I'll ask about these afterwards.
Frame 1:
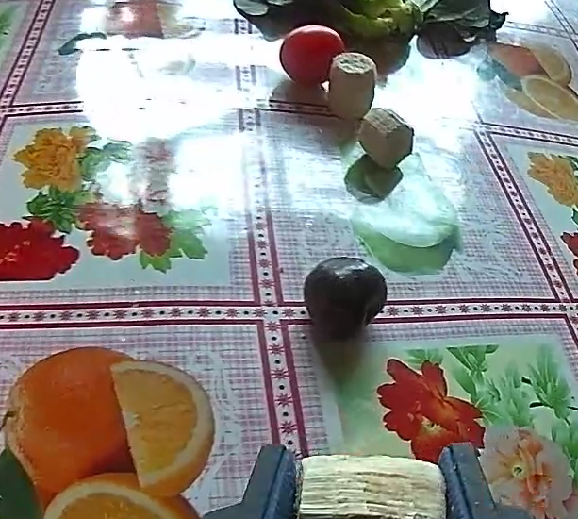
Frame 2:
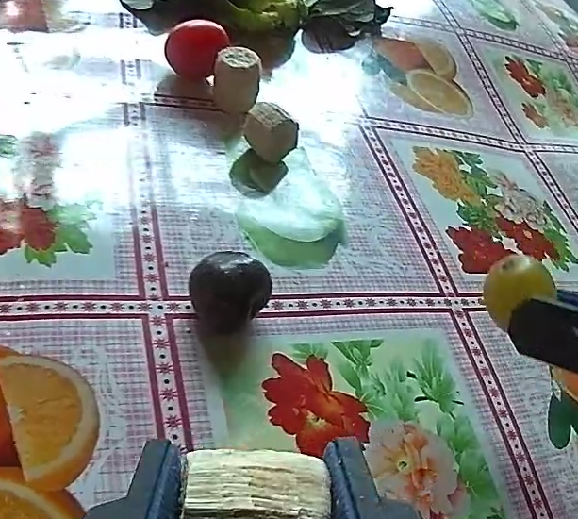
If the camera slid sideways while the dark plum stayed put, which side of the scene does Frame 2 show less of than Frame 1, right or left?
left
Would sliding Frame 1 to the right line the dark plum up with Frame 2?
no
